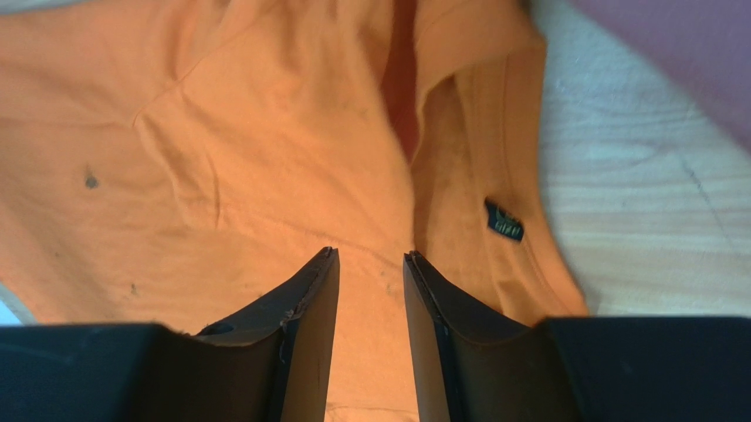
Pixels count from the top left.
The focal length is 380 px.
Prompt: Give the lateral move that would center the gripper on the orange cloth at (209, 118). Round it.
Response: 9 centimeters left.

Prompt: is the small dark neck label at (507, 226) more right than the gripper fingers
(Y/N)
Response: Y.

